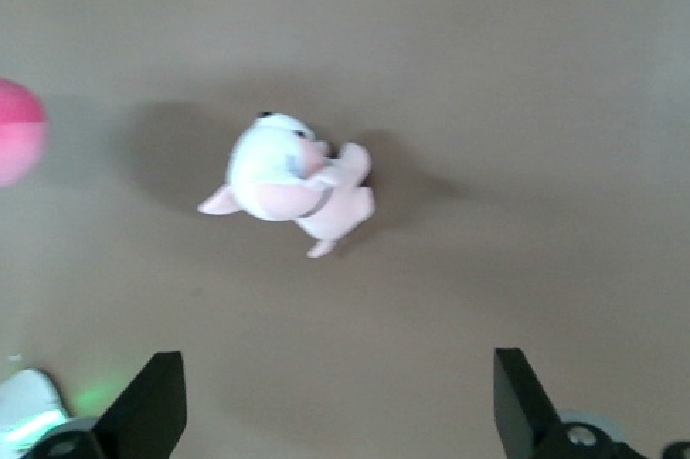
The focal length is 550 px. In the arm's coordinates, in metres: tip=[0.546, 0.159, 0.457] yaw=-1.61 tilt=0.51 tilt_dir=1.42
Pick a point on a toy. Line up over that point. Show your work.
Toy: at (282, 173)
Where the gripper would land: (580, 193)
Gap right in the image ≈ -0.255 m
Gap up in the image ≈ 0.026 m
Image right, in the arm's axes = (cos(yaw), sin(yaw)) = (cos(-1.61), sin(-1.61)) = (-0.039, -0.999)
Image up, in the arm's axes = (-sin(yaw), cos(yaw)) = (0.999, -0.039)
Move = gap right × image right + gap up × image up = -0.255 × (-0.039, -0.999) + 0.026 × (0.999, -0.039) = (0.036, 0.254) m
Target = tip + move = (0.546, 0.159) + (0.036, 0.254) = (0.582, 0.413) m
Distance to move = √(0.036² + 0.254²) = 0.257 m
Lined up already (within 0.02 m)? 0.257 ≥ 0.02, so no
